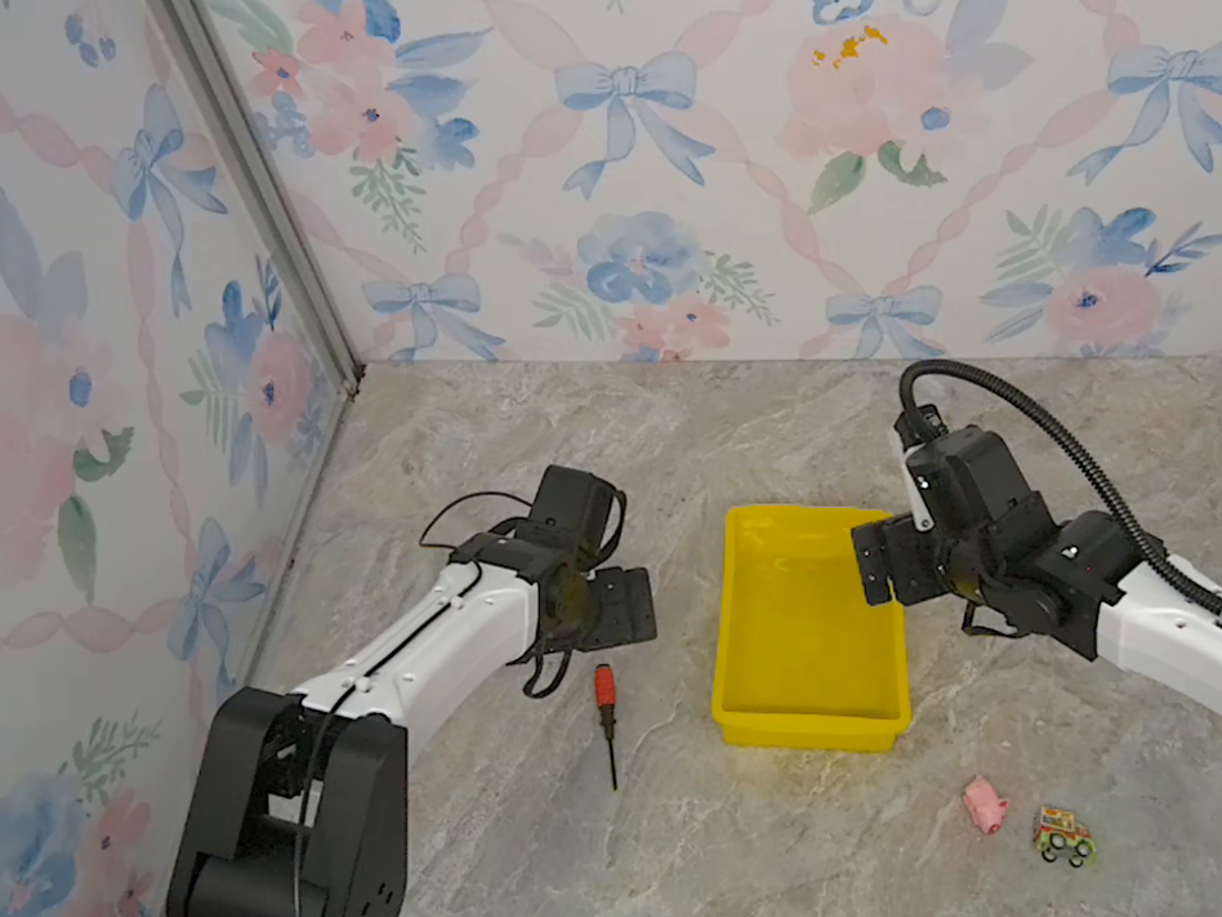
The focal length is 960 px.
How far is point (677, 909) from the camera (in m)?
0.82
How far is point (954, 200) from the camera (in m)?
1.07
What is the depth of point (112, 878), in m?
0.82
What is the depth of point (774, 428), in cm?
116.3
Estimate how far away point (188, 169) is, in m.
0.93
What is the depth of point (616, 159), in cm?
103.7
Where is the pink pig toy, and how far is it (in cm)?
(981, 800), 86.0 cm
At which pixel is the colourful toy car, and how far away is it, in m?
(1056, 833), 0.840 m
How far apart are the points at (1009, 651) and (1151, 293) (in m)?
0.50
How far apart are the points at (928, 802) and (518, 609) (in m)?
0.47
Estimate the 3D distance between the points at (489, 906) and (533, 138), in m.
0.75
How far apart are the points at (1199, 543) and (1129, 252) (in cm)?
34.7
